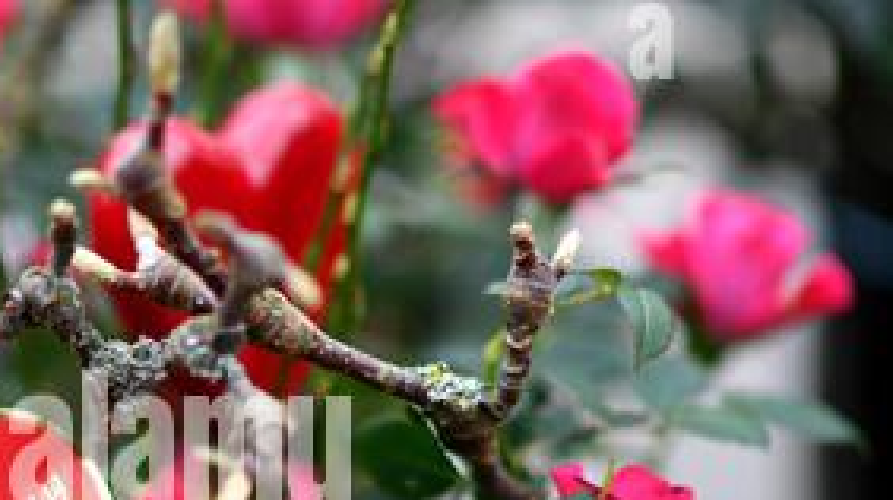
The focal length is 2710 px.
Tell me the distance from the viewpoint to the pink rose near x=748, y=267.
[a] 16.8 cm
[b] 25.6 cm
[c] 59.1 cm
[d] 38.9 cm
[c]
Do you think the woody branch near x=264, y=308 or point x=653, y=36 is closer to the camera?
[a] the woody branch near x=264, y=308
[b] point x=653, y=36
[a]
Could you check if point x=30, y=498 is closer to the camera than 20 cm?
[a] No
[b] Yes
[a]
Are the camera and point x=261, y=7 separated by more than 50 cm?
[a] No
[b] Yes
[b]
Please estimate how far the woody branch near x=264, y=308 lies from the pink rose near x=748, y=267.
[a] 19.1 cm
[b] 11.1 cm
[a]
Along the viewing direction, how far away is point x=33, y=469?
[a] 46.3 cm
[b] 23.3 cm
[a]
